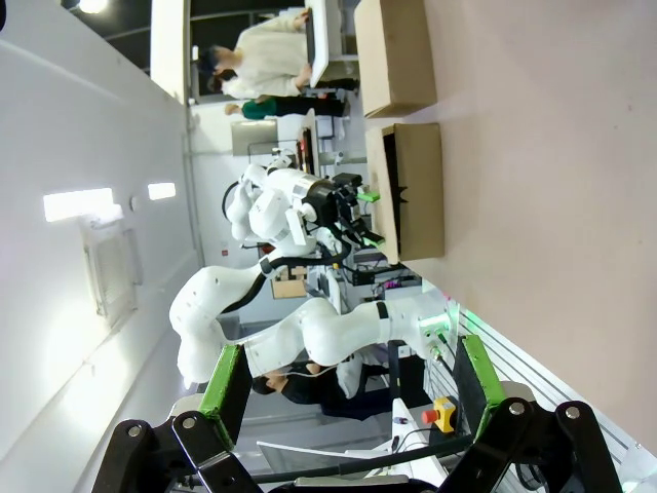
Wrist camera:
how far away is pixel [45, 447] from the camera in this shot 141 cm
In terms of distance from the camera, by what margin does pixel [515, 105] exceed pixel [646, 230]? 16 cm
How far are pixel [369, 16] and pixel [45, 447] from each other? 234 cm
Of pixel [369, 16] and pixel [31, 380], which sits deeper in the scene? pixel [31, 380]
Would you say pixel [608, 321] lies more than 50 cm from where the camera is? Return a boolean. false
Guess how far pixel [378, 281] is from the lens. 265 cm
